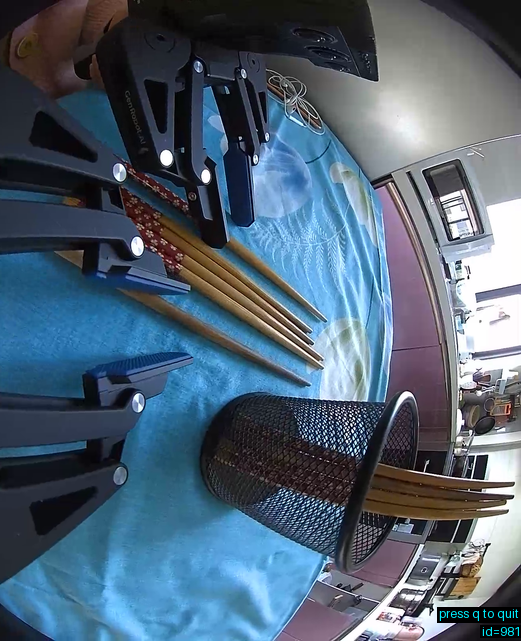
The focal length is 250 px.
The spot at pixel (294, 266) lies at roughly 0.203 metres from the camera.
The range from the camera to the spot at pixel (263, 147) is 0.200 metres.
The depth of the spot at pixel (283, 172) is 0.219 metres.
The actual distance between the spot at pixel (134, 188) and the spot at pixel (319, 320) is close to 0.180 metres.
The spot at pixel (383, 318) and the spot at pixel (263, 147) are 0.262 metres apart.
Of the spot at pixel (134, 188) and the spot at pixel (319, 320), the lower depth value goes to the spot at pixel (134, 188).
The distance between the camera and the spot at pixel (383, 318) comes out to 0.300 metres.
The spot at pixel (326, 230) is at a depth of 0.249 metres.
